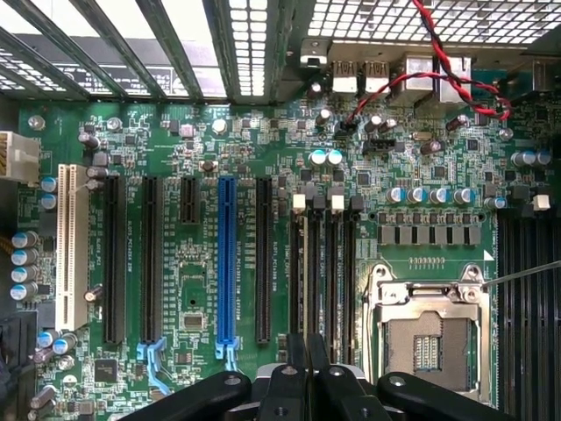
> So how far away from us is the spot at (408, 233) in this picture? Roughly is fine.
20 cm
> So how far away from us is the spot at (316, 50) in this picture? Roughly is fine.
17 cm
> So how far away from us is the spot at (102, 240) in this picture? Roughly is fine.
19 cm
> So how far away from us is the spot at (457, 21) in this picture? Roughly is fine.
15 cm
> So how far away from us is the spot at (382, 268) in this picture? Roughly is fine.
20 cm
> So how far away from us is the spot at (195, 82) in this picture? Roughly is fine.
17 cm
